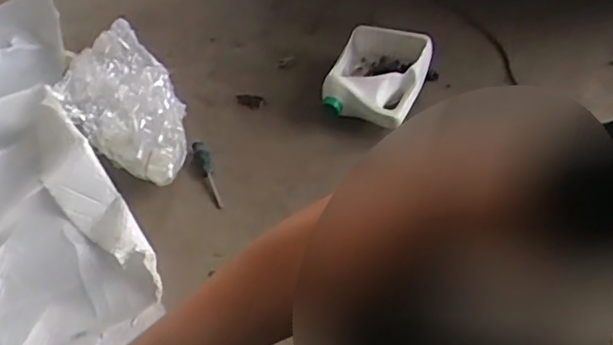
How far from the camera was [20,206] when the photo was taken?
1111 millimetres

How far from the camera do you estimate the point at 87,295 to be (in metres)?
1.036

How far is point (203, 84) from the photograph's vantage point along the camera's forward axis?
4.785 ft

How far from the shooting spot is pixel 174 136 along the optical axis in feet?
4.097

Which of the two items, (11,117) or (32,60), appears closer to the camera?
(11,117)

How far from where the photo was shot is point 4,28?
160.2 centimetres

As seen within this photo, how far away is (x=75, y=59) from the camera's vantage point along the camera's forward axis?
145.9cm

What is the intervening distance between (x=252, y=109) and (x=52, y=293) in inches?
23.59

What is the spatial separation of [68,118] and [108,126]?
0.312 feet

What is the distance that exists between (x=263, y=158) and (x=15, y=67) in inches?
30.56

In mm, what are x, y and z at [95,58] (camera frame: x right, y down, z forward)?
(-540, -293, 1482)

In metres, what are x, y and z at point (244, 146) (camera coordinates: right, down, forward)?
(-0.137, -0.058, 1.283)

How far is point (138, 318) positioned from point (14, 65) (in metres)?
0.948

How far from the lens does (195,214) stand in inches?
45.27

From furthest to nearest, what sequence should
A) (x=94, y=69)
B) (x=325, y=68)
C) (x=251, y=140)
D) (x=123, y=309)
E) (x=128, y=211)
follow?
(x=325, y=68) > (x=94, y=69) > (x=251, y=140) > (x=128, y=211) > (x=123, y=309)

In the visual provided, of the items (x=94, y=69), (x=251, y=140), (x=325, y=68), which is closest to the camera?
(x=251, y=140)

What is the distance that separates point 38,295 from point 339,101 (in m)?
0.725

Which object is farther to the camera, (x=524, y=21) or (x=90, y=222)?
(x=524, y=21)

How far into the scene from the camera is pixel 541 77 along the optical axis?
1.584m

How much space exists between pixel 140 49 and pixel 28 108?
0.318 m

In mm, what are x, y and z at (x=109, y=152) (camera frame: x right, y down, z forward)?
(-407, -41, 1194)

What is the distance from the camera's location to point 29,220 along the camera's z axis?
1.107m
